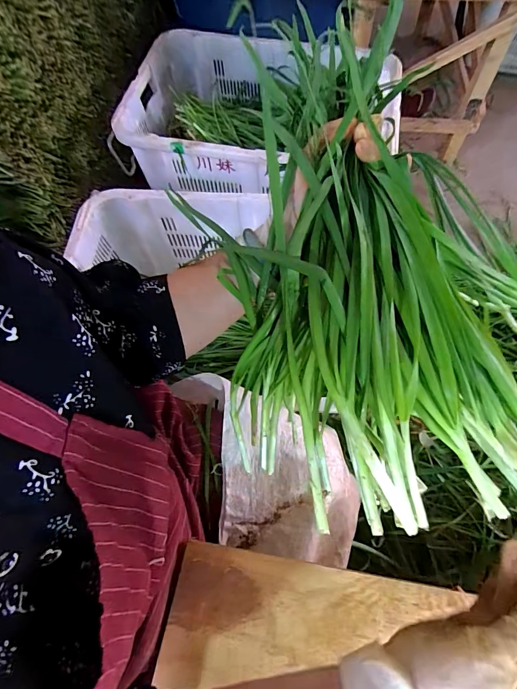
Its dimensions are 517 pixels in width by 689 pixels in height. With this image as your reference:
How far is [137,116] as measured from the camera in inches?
38.26

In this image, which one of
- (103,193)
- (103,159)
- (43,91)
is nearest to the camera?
(103,193)

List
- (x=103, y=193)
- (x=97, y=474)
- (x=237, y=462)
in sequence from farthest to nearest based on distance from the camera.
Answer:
(x=103, y=193)
(x=237, y=462)
(x=97, y=474)

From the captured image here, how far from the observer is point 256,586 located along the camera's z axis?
1.062 feet

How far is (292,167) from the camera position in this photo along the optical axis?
0.30 meters

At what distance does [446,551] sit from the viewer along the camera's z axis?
0.53m

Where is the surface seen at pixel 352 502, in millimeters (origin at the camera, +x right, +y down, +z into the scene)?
(125, 209, 432)

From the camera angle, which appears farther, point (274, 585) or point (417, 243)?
point (274, 585)

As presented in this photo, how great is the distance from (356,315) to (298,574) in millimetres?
270

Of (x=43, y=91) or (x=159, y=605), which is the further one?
(x=43, y=91)

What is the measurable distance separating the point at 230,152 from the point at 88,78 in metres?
0.49

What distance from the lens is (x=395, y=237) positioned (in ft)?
0.79

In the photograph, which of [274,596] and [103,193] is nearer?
[274,596]

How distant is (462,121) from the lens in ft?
3.75

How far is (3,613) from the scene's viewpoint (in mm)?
179

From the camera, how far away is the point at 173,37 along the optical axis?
3.470 feet

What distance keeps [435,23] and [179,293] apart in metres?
2.05

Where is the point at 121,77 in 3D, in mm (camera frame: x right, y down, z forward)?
(-396, -781, 1095)

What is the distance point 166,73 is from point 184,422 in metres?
1.15

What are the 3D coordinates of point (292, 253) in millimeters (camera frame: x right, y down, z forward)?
(25, -61, 238)

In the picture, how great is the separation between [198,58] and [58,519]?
4.268ft

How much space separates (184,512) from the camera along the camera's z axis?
0.37 metres
